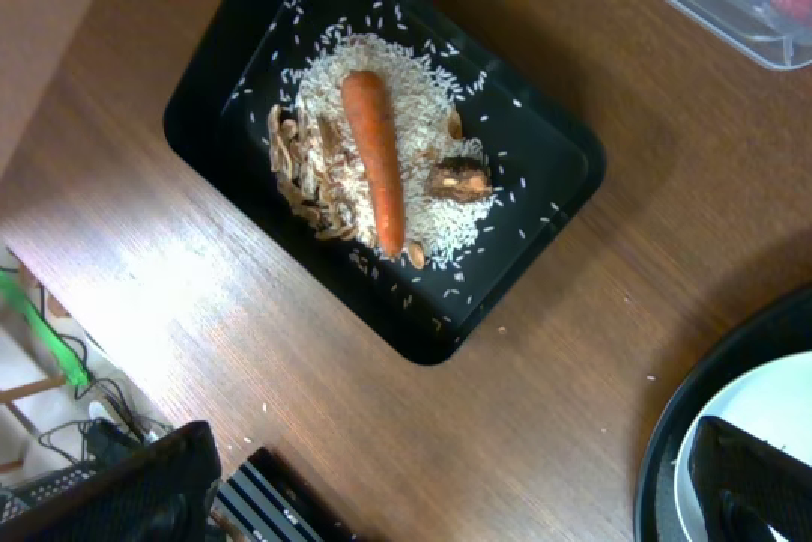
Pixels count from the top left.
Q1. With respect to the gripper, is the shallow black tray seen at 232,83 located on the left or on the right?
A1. left

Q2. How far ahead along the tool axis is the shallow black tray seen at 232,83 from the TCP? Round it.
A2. around 13 inches

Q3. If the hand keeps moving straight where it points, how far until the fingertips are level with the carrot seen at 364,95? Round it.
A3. around 10 inches

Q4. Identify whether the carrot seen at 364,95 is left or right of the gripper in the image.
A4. left

